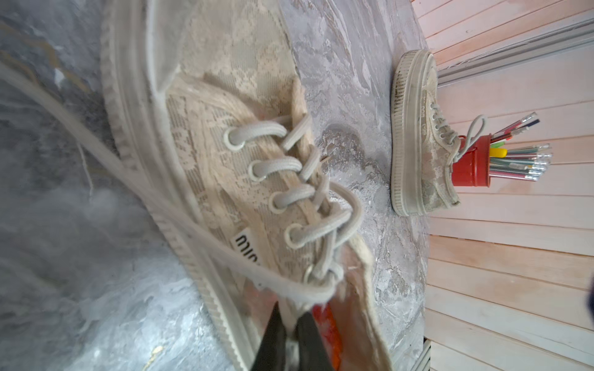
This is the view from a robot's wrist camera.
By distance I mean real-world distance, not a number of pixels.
The estimated distance from the spot at pixel (113, 301) to the spot at pixel (76, 352) is 2.1 cm.
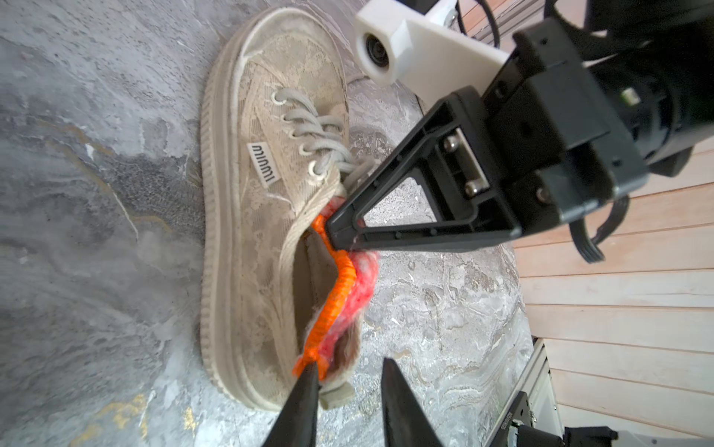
The estimated distance from the spot at pixel (519, 191) to the spot at pixel (128, 85) is 20.6 cm.
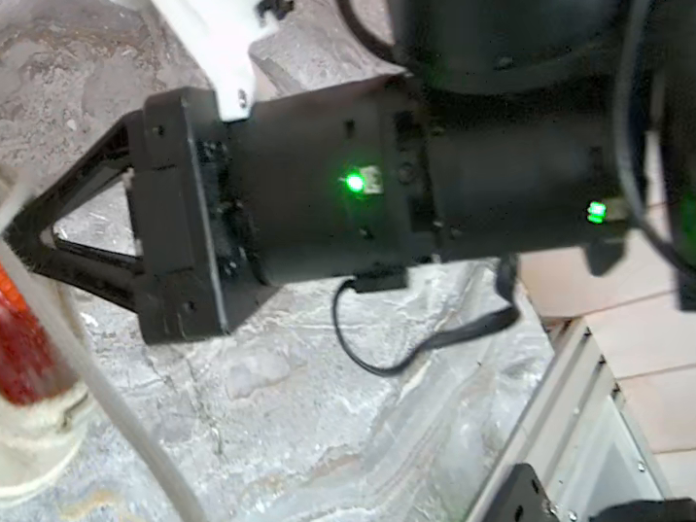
The estimated distance from the spot at pixel (217, 231) to the spot at pixel (73, 62) is 21.0 cm.
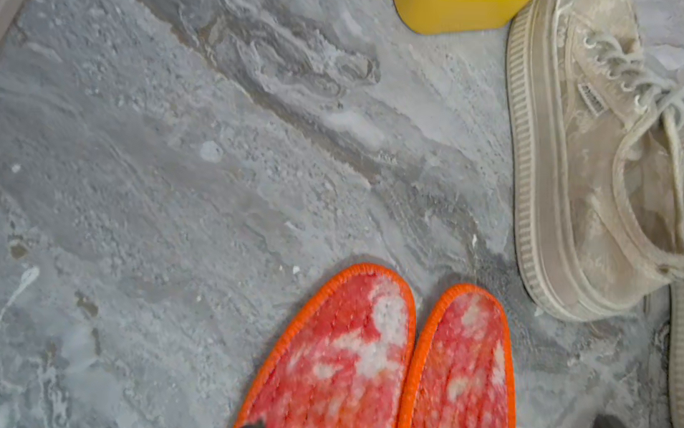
The estimated distance from the spot at pixel (395, 132) to the spot at pixel (374, 46) is 5.4 cm.
